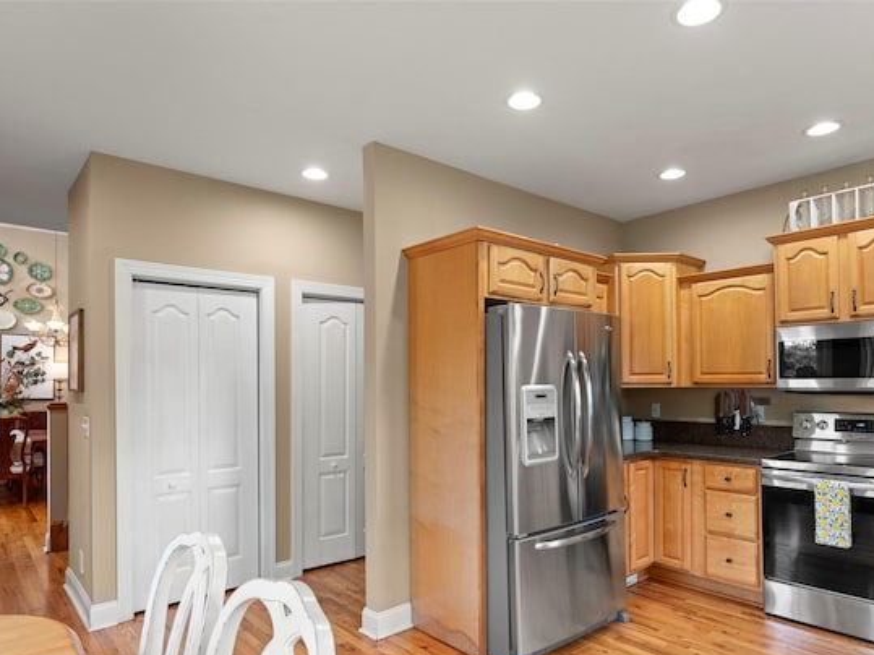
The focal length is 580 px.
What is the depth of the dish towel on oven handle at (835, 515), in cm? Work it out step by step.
Edge pixels: (832, 480), (833, 547)
Actual size ≈ 36.3 cm
Apparent size = √((833 - 832)² + (547 - 480)²) = 67 px
Depth = focal length · actual size / apparent size = 580 · 36.3 / 67 = 314.2 cm
